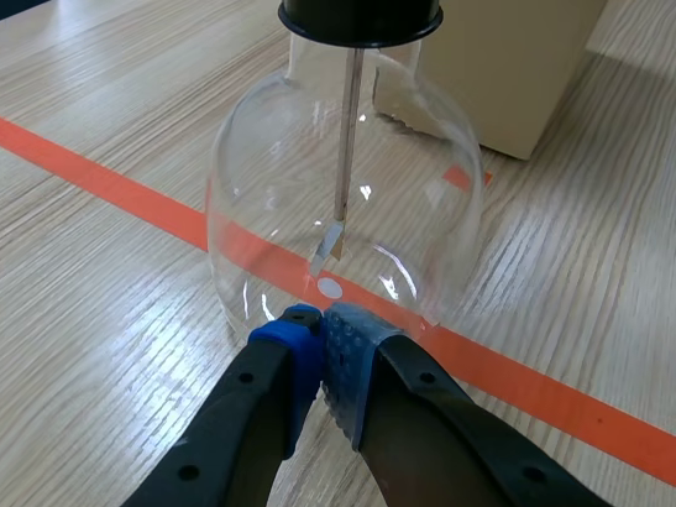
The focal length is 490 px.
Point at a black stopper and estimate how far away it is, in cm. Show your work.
Location: (347, 24)
Endpoints: (284, 24), (439, 24)
Apparent size = 439 - 284 = 155 px
Real size ≈ 3.7 cm
Distance = focal length × real size / apparent size = 490 × 3.7 / 155 = 11.7 cm
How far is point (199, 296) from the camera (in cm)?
21.1
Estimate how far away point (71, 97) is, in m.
0.32
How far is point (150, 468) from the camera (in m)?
0.16
